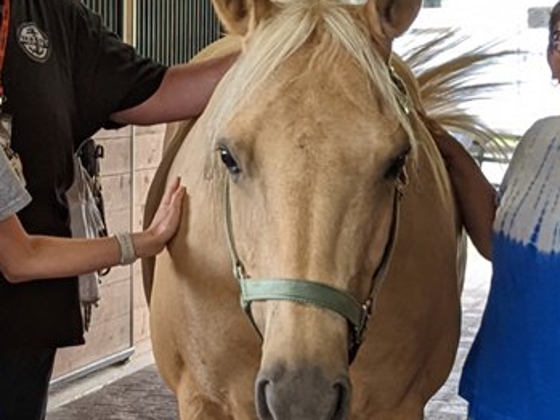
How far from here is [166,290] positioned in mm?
1993

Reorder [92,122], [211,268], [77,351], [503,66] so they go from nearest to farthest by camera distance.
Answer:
[211,268] < [92,122] < [503,66] < [77,351]

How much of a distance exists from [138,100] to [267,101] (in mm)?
775

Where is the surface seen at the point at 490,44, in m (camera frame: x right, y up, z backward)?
(0.62, 0.49, -3.28)

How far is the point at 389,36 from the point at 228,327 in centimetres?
53

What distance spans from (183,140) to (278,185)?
99cm

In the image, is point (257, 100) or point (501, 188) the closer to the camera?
point (257, 100)

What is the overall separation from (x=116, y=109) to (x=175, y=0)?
10.7 feet

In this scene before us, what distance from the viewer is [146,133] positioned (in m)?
4.96

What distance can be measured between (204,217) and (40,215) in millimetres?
352

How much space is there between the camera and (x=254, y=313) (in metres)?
1.44

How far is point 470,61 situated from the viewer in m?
3.26

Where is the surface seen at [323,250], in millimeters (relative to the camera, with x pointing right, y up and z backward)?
(51, -48, -1320)

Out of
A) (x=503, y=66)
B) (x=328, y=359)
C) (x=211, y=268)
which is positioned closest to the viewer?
(x=328, y=359)

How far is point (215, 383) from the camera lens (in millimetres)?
1875

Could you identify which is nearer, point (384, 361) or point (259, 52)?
point (259, 52)

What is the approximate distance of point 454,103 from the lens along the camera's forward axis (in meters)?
3.33

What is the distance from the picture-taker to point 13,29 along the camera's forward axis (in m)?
1.91

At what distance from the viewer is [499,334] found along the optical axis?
1839 mm

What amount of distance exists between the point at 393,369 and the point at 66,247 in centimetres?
57

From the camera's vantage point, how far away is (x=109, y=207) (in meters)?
4.63

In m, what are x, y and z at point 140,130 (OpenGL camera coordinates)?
(-0.62, 0.35, -4.91)
